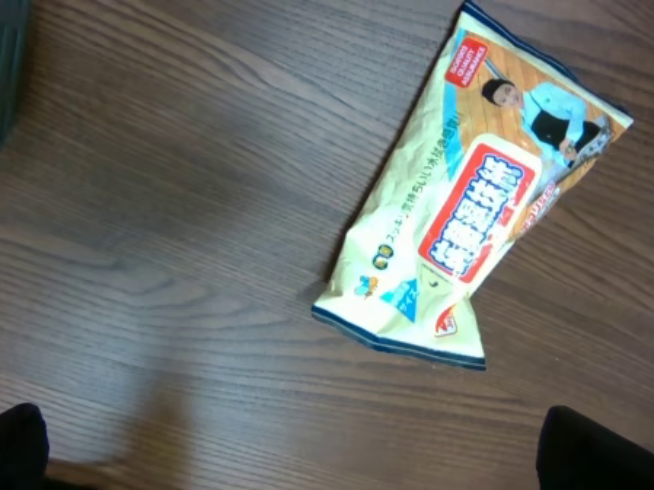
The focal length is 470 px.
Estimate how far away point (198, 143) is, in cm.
31.3
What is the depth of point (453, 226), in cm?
31.5
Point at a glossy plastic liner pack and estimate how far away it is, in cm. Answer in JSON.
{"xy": [509, 131], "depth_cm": 30.2}
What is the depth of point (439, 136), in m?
0.311
